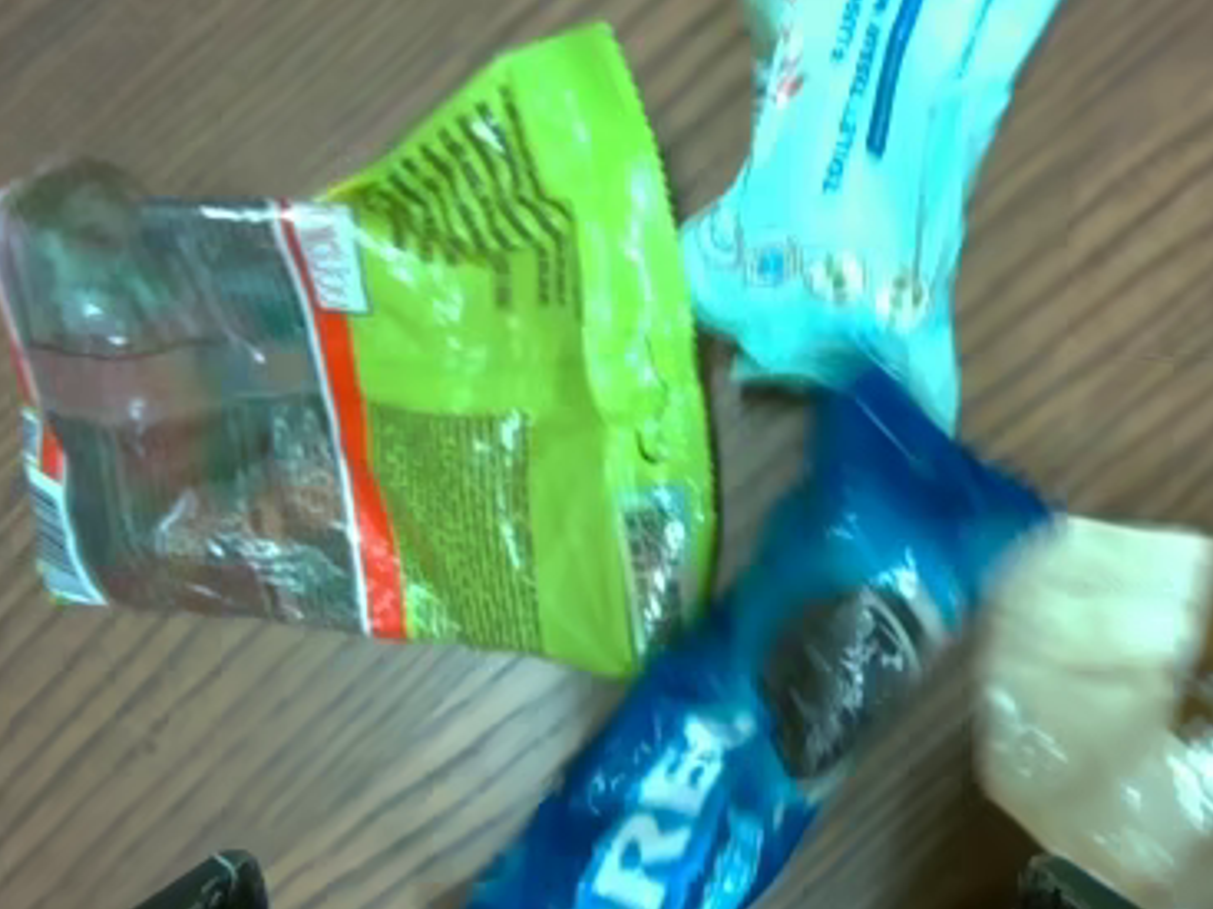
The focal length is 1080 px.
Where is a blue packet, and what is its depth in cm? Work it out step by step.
Pixel: (656, 844)
Edge pixels: (626, 698), (799, 835)
Size in the image = sqrt((799 - 626)^2 + (835 - 698)^2) = 221 px
Physical size: about 4.9 cm
Depth = focal length * physical size / size in the image = 1080 * 4.9 / 221 = 23.9 cm
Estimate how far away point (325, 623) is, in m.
0.25
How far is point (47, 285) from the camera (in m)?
0.21
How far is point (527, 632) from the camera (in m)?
0.24
